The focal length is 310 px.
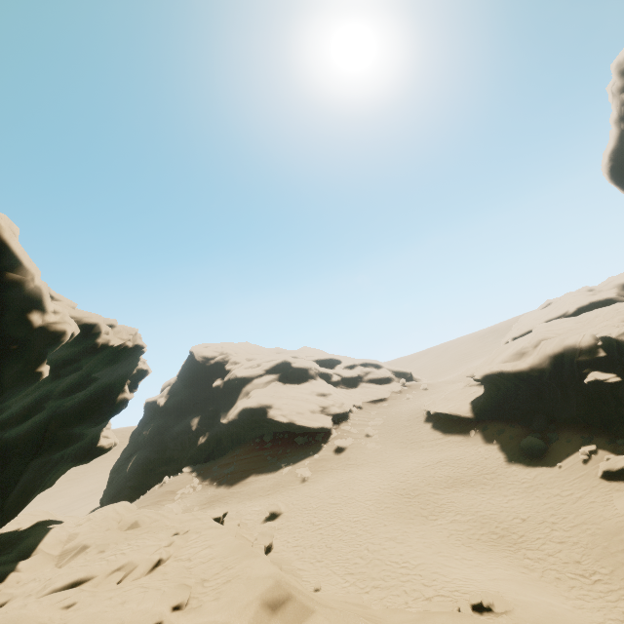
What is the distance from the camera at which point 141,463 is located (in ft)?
155

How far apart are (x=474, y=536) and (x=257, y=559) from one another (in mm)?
14396

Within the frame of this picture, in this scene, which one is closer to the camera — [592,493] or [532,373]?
[592,493]

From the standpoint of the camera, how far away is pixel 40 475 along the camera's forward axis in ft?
49.5

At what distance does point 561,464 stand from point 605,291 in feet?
92.0

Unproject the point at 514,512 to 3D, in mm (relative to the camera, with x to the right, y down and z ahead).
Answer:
(11530, 11419, 17781)

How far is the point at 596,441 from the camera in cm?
1927

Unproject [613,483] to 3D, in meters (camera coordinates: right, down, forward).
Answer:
(15.84, 8.98, 16.38)

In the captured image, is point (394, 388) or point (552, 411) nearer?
point (552, 411)

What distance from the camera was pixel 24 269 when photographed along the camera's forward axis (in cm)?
650

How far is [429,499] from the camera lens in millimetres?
21156

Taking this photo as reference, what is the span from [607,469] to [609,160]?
2562 cm

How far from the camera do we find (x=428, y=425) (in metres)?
34.0

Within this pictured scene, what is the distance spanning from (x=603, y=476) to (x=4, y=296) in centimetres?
2643

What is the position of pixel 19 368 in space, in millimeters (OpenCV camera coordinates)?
(-7245, 1386, 7715)

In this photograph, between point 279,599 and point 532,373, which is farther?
point 532,373

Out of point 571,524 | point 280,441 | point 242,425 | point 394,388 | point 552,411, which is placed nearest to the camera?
point 571,524

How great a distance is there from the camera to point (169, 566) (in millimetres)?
9820

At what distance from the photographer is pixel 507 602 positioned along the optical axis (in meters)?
11.6

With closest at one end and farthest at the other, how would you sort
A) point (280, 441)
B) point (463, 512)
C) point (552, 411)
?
1. point (463, 512)
2. point (552, 411)
3. point (280, 441)

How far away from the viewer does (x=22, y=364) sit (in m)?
7.71

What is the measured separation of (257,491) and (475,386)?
991 inches

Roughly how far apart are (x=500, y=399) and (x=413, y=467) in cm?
1002
